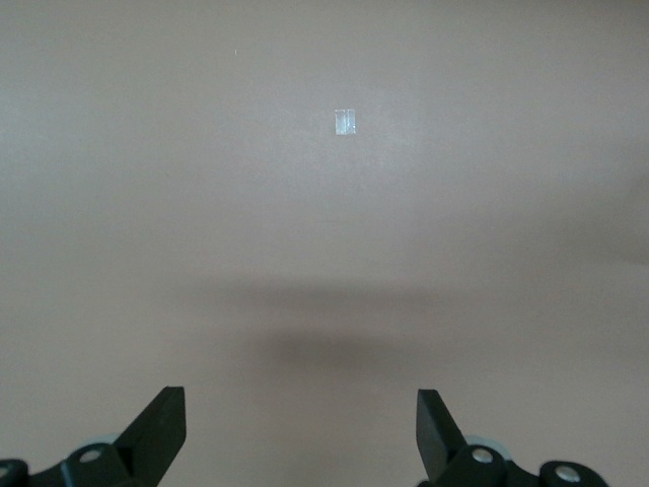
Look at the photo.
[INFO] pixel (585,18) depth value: 46 cm
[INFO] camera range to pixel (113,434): 54 cm
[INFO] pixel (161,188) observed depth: 50 cm
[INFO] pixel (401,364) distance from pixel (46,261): 49 cm
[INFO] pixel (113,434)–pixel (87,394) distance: 7 cm
